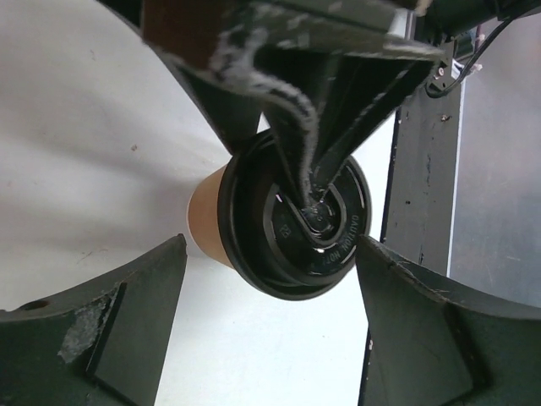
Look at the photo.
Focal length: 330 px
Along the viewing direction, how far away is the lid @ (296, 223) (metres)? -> 0.150
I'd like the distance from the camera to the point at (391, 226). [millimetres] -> 343
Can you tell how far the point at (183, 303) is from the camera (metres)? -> 0.221
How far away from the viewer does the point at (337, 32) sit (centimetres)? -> 6.4
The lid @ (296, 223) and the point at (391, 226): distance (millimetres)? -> 223
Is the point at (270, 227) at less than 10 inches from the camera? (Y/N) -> Y
